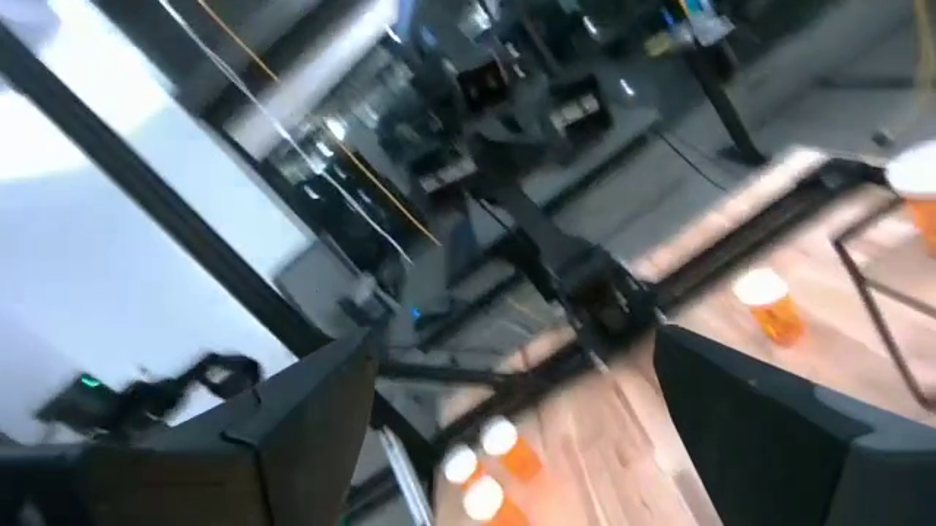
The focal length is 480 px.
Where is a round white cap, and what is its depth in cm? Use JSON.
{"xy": [459, 462], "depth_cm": 60.4}
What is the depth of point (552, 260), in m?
0.64
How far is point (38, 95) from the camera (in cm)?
52.8
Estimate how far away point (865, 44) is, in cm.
264.6
